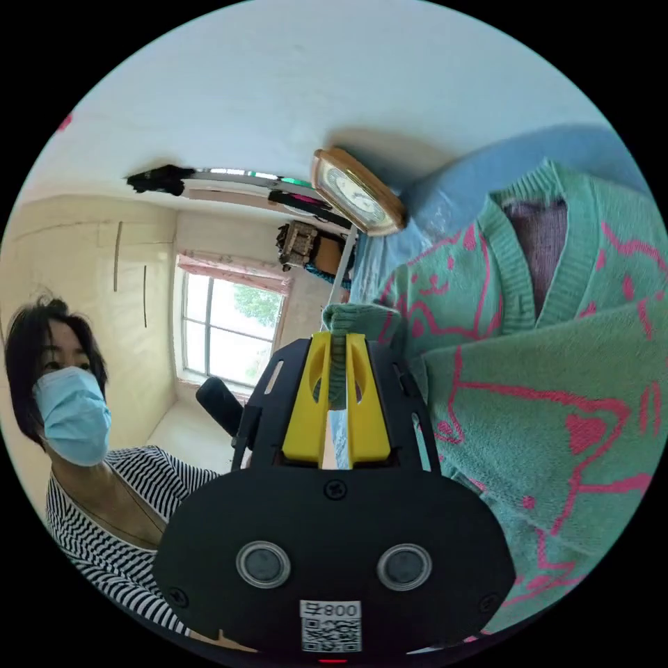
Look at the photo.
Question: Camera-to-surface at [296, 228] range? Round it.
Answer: around 2.6m

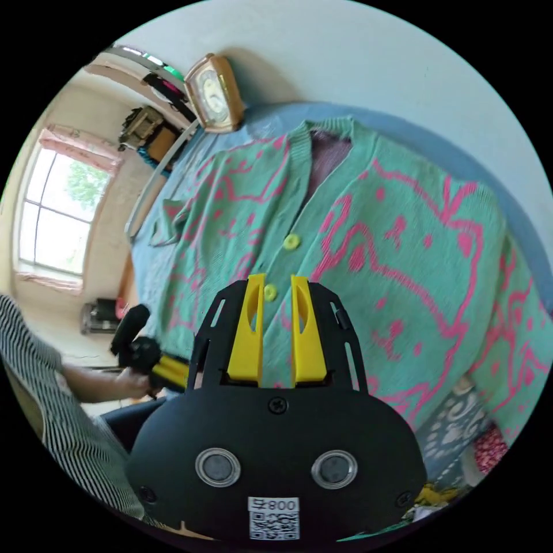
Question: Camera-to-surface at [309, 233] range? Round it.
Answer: around 0.3m

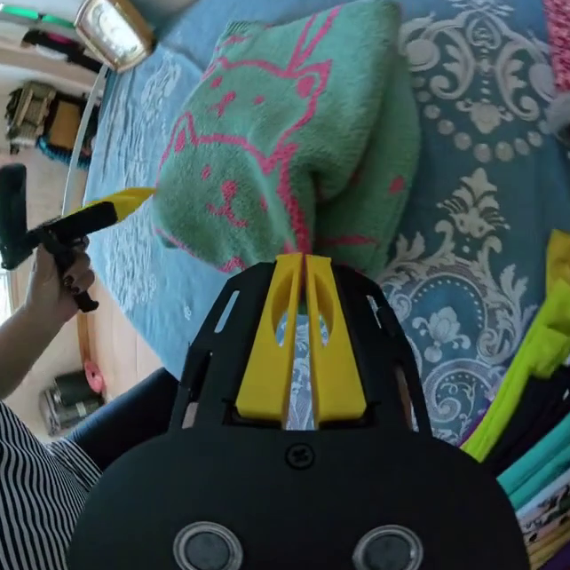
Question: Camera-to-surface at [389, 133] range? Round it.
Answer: around 0.2m

